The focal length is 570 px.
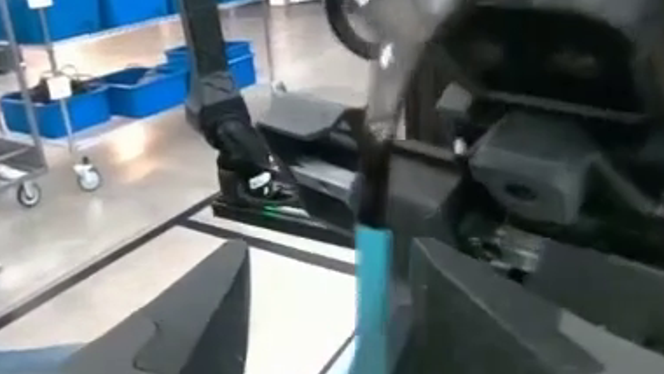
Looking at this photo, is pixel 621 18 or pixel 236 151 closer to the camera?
pixel 621 18

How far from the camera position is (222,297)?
0.08 meters

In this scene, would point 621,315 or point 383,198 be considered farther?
point 383,198

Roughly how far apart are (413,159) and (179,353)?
89 mm

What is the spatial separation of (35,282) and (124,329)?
92.08 inches

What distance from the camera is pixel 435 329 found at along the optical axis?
0.10 meters

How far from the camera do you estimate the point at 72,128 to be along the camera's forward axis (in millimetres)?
2558

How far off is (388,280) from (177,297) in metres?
0.06

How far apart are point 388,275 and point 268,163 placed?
0.53 metres

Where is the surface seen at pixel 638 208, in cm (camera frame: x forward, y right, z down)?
(12.3, 6.2, 0.4)

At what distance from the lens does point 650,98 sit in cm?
11.4

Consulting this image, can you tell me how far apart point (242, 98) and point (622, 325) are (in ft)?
1.77

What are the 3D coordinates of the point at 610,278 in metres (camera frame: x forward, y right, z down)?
(0.111, 0.051, 0.017)

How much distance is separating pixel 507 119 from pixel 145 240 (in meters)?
2.41

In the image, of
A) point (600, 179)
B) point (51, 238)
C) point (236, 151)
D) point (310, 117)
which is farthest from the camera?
point (51, 238)

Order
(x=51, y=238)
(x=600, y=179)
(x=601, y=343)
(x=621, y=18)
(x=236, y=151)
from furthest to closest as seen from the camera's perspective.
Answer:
1. (x=51, y=238)
2. (x=236, y=151)
3. (x=600, y=179)
4. (x=621, y=18)
5. (x=601, y=343)

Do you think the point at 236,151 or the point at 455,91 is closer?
the point at 455,91

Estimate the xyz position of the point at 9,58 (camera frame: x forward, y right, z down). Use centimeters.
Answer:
(244.3, -149.3, -59.3)

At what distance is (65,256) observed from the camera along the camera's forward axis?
7.408 ft

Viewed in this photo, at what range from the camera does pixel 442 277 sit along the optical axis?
0.09 meters

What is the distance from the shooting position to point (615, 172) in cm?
12.4

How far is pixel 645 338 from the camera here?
0.365 ft

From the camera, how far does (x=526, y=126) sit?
0.13 metres
